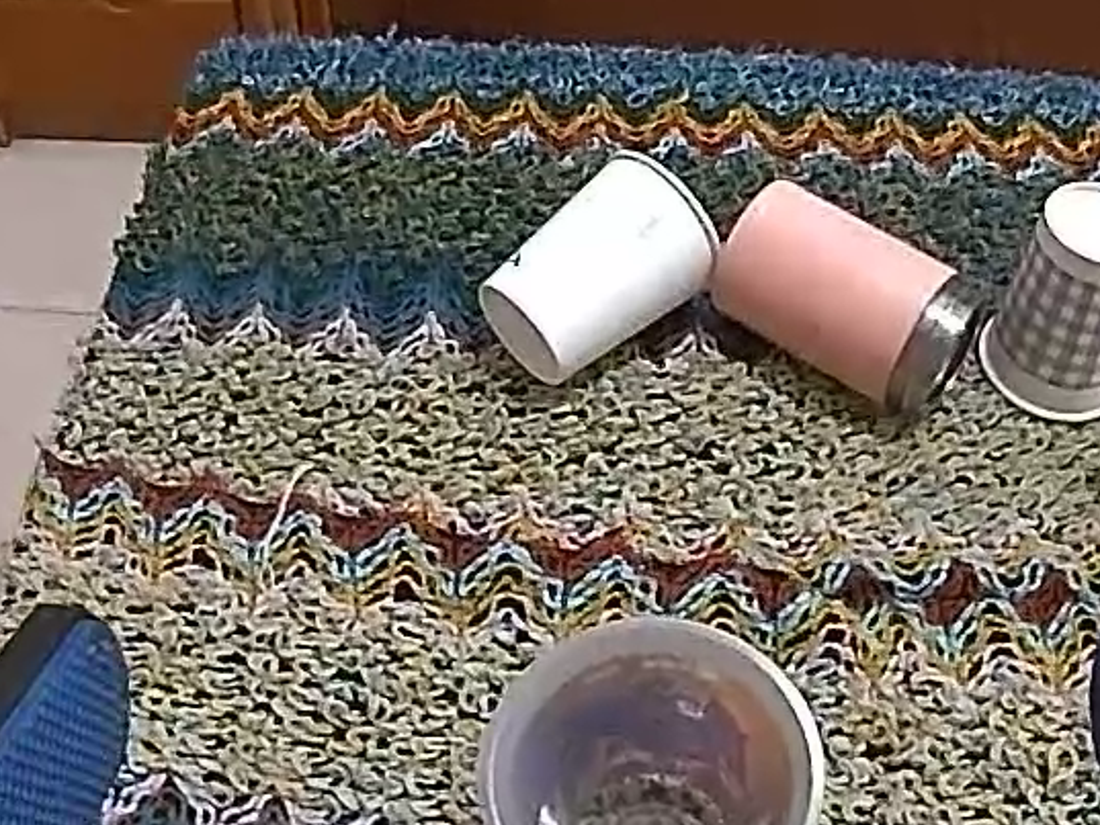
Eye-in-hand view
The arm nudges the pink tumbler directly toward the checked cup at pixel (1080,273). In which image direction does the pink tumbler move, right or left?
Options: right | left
right
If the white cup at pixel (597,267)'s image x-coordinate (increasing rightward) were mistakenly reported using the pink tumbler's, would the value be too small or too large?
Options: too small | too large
too large
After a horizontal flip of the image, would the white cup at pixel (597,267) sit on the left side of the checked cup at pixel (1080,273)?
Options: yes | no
no
